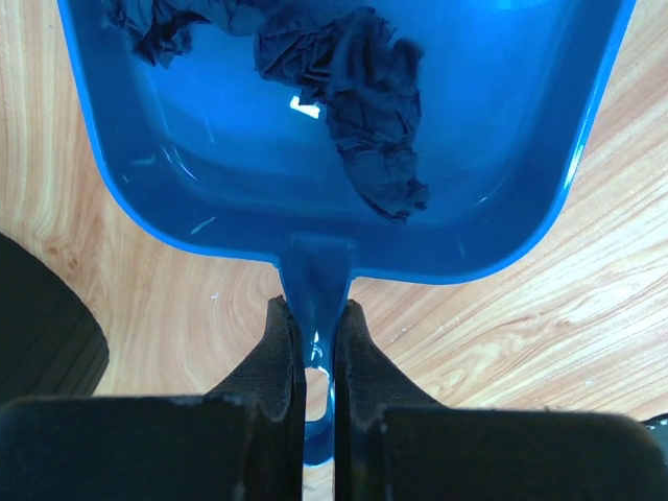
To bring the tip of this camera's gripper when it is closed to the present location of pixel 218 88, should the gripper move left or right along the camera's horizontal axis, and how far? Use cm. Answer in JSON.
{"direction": "left", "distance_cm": 2.8}

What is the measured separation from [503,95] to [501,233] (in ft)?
0.116

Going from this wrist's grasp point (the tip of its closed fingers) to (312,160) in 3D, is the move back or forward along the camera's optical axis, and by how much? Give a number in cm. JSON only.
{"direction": "back", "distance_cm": 1.8}

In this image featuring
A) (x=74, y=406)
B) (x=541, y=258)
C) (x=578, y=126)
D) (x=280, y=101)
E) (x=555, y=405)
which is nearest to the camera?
(x=74, y=406)

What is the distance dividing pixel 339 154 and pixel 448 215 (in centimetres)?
3.6

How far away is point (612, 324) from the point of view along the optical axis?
17.1cm

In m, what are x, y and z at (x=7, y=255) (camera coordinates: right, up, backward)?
(-0.160, -0.002, -0.216)

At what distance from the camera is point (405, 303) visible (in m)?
0.189

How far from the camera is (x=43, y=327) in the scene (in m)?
0.222

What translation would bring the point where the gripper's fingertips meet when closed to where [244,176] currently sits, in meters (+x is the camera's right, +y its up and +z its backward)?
(-0.023, 0.041, 0.014)

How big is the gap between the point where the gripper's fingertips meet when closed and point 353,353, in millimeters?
54

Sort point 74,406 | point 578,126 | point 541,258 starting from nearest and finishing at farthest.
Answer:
point 74,406 < point 578,126 < point 541,258

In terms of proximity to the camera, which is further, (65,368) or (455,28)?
(65,368)

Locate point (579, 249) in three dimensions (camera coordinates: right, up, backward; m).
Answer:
(0.082, 0.000, -0.152)

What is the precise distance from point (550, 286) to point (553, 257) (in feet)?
0.048

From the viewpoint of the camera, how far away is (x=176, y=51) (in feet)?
0.387

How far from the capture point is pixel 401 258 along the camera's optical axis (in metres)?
0.122

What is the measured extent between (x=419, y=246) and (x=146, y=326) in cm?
18.3

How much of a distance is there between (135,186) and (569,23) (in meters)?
0.115

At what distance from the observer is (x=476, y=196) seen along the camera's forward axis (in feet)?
0.420

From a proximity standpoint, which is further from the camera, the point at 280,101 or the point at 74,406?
the point at 280,101

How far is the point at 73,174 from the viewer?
18.1cm

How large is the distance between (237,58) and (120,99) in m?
0.033

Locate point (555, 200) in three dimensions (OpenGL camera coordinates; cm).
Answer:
(5.1, 1.1, -10.4)

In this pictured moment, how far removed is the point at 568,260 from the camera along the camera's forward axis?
0.156 meters

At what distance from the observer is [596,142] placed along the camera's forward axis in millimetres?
127

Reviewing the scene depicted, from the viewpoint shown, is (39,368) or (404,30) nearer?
(404,30)
